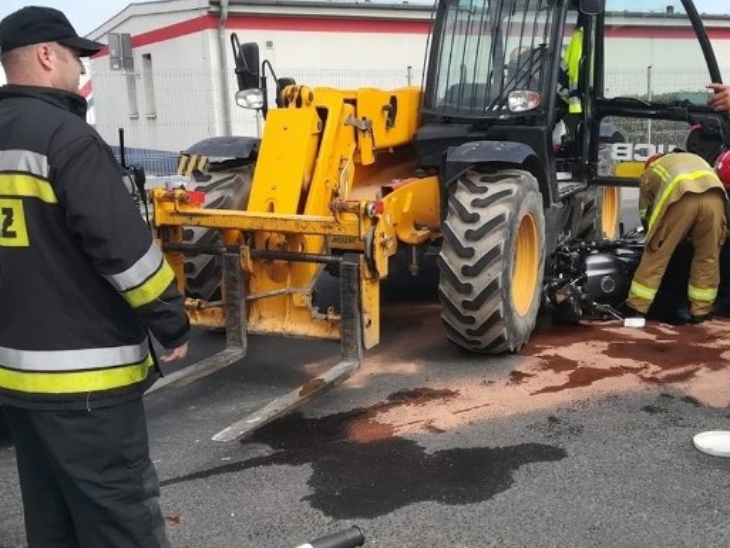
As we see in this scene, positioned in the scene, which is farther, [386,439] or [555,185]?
[555,185]

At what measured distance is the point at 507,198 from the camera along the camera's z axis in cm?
567

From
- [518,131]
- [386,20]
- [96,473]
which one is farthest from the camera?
[386,20]

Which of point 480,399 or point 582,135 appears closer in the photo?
point 480,399

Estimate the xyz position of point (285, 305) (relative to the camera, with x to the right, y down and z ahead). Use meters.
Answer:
(-0.50, 0.20, 5.78)

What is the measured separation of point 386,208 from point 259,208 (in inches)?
30.9

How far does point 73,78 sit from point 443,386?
10.8 feet

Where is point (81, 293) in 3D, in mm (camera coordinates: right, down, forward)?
(-844, 60, 2806)

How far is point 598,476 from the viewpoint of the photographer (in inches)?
165

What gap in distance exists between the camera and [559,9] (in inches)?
253

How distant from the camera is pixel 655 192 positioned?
22.8 ft

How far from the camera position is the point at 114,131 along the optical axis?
1622cm

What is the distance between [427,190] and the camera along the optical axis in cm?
638

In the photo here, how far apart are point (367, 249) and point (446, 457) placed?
1.32 metres

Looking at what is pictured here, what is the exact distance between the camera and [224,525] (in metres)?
3.91

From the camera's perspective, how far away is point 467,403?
5255 mm

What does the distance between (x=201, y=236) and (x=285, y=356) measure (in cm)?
103

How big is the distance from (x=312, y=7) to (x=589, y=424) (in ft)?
47.3

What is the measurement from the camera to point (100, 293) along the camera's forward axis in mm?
2831

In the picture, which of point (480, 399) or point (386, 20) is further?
point (386, 20)

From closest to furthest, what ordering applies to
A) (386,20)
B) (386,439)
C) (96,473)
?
1. (96,473)
2. (386,439)
3. (386,20)

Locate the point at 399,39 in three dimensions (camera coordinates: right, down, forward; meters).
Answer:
(0.73, -4.94, 19.08)

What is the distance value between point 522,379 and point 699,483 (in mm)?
1691
